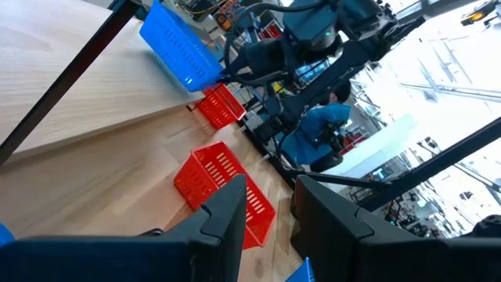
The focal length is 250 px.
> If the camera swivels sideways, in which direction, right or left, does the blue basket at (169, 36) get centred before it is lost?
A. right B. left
B.
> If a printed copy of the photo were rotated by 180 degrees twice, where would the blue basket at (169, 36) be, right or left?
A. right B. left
B.
